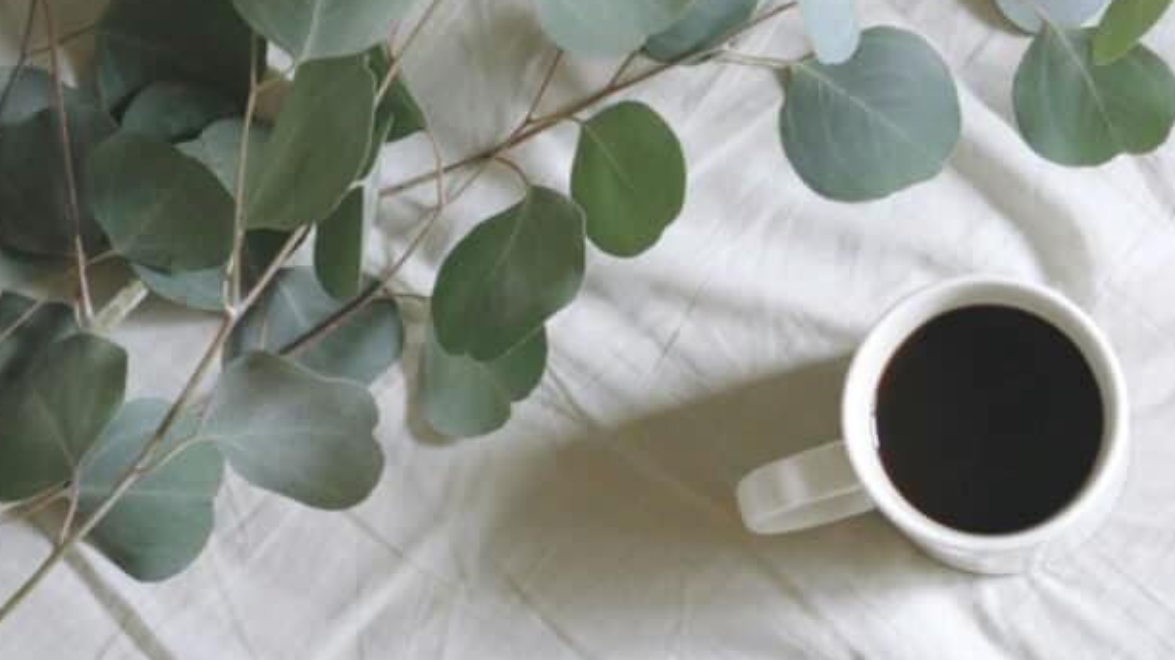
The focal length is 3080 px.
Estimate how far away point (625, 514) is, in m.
0.98
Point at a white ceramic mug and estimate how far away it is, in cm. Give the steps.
Location: (861, 462)
Endpoints: (738, 507), (1125, 387)
Size in the image = √((1125 − 738)² + (507 − 387)²) = 405 px
Actual size ≈ 12.1 cm
Depth = focal length × actual size / size in the image = 3080 × 12.1 / 405 = 92.0 cm
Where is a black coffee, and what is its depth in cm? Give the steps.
Location: (987, 420)
Endpoints: (904, 341), (1070, 499)
Size in the image = √((1070 − 904)² + (499 − 341)²) = 229 px
Actual size ≈ 6.9 cm
Depth = focal length × actual size / size in the image = 3080 × 6.9 / 229 = 92.8 cm
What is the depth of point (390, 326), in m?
0.97
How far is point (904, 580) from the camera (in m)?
0.97
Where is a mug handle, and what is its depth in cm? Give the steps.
Location: (802, 491)
Endpoints: (738, 507), (860, 478)
Size in the image = √((860 − 738)² + (507 − 478)²) = 125 px
Actual size ≈ 3.7 cm
Depth = focal length × actual size / size in the image = 3080 × 3.7 / 125 = 91.2 cm
